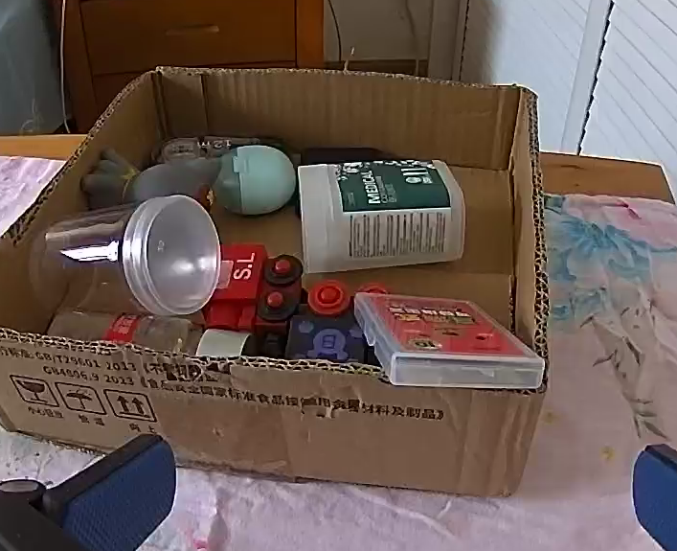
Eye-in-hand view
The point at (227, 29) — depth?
That's 46.1 inches.
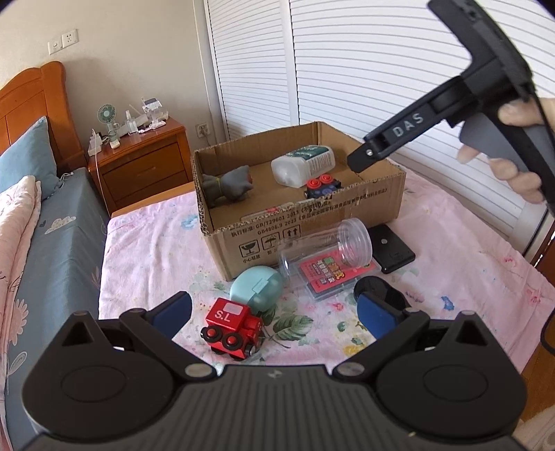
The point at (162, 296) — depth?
That's 11.3 inches.
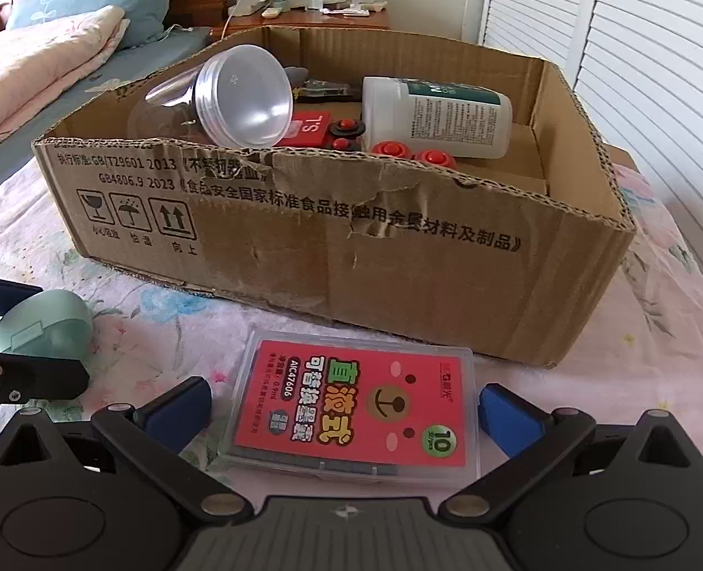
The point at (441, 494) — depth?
That's 4.7 inches.
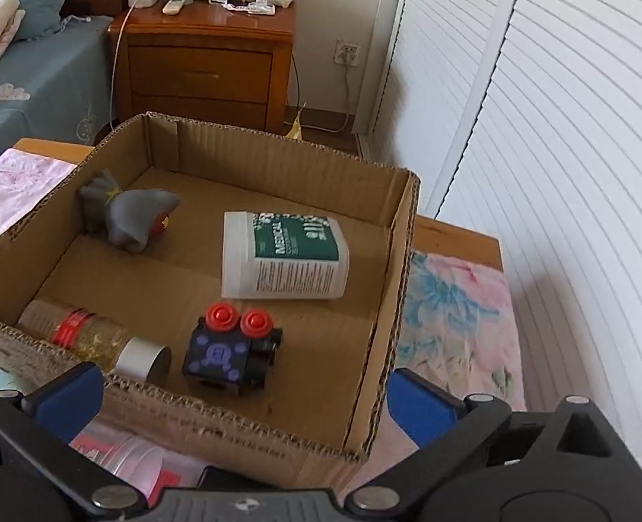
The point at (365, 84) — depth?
That's 57.7 inches.
